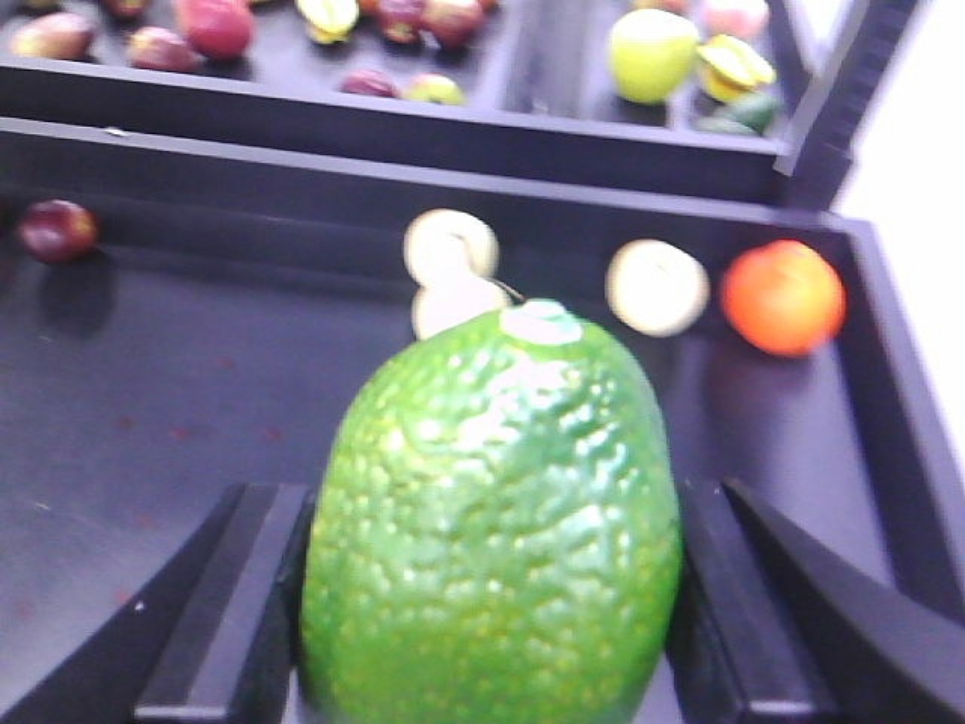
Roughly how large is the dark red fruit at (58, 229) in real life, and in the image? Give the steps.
Real size ≈ 6.1 cm
Edge pixels: (58, 199), (58, 261)
Apparent size = 261 − 199 = 62 px
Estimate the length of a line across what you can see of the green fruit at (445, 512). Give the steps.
Real size ≈ 5.2 cm
Edge pixels: (317, 512), (677, 512)
Apparent size = 677 − 317 = 360 px
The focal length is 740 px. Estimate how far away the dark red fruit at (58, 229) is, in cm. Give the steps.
Distance from the camera = focal length × real size / apparent size = 740 × 6.1 / 62 = 72.8 cm
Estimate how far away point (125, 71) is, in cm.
84.8
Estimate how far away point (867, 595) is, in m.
0.08
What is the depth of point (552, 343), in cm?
11.2
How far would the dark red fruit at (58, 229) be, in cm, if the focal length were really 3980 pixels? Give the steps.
Distance from the camera = focal length × real size / apparent size = 3980 × 6.1 / 62 = 391.6 cm
